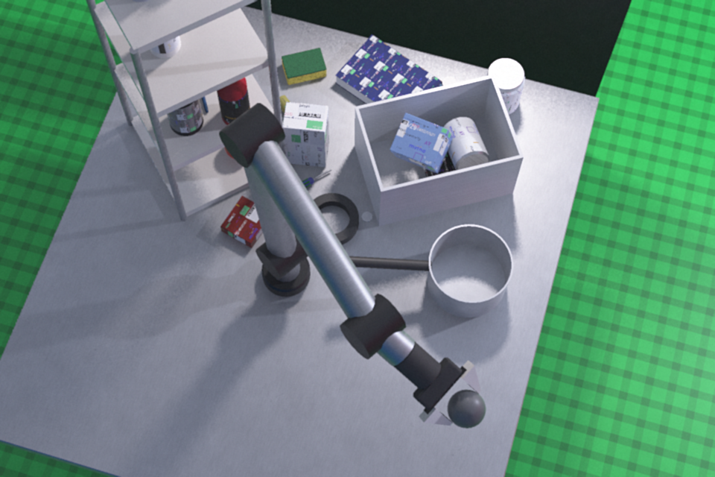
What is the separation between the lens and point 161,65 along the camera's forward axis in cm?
220.9

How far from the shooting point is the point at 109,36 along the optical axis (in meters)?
2.23

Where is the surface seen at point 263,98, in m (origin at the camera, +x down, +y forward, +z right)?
(-0.281, 2.430, -0.189)

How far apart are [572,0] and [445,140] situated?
1.765 ft

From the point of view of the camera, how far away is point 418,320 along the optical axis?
2.49 m

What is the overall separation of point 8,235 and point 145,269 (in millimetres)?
851

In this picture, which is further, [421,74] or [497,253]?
[421,74]

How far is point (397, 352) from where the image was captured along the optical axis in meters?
2.03

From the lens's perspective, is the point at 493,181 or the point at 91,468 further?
the point at 493,181

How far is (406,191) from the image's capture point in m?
2.45

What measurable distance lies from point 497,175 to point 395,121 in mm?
256

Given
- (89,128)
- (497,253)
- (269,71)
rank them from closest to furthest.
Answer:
1. (269,71)
2. (497,253)
3. (89,128)

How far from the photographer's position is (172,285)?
2518mm

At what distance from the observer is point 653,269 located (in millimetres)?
3205

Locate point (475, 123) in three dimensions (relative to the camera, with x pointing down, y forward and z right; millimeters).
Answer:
(-254, 2673, 260)

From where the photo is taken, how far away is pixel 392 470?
2.37m

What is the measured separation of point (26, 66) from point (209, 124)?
1.24 meters
